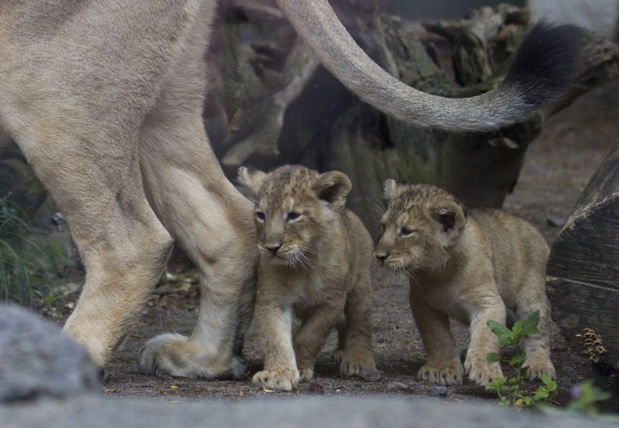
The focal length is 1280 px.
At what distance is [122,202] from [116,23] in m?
0.99

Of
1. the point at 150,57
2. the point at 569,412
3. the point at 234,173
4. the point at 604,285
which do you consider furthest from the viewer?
the point at 234,173

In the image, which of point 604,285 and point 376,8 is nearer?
point 604,285

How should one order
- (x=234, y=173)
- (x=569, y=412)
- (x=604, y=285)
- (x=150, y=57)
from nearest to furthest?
(x=569, y=412), (x=604, y=285), (x=150, y=57), (x=234, y=173)

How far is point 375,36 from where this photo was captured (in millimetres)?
12844

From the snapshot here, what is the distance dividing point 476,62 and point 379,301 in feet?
12.6

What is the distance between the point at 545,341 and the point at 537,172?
16.8 m

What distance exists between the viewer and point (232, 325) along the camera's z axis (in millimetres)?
7910

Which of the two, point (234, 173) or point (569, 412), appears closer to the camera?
point (569, 412)

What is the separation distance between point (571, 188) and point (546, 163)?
17.2ft

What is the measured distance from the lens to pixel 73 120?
6812 mm

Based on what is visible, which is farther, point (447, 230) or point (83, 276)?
point (83, 276)

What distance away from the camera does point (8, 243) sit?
10719mm

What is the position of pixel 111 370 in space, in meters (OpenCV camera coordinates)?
(-1.23, 0.97, 7.96)

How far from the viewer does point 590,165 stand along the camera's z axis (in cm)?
2434

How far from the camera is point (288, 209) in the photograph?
24.1ft

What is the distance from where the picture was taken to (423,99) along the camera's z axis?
7.71 metres

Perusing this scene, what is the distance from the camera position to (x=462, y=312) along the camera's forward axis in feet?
25.7

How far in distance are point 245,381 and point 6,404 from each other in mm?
4739

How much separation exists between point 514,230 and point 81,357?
5.93 m

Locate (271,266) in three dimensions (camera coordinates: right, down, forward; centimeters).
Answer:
(-23, 31, 761)

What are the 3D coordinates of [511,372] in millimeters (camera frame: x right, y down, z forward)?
(1269, 997, 8055)

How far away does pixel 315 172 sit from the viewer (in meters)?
7.88
